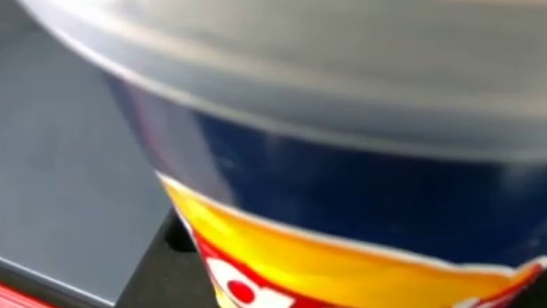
At what distance from the camera does point (86, 145) appear? (Unit: m)
0.266 m

How far away does point (127, 160) sit from the point where this was shot? (Unit: m)
0.260 m

Looking at this photo, what's the depth of point (24, 234)? (Unit: m)
0.237 m

I want to know how far point (86, 145) is from point (95, 113). (Unit: m)
0.023 m

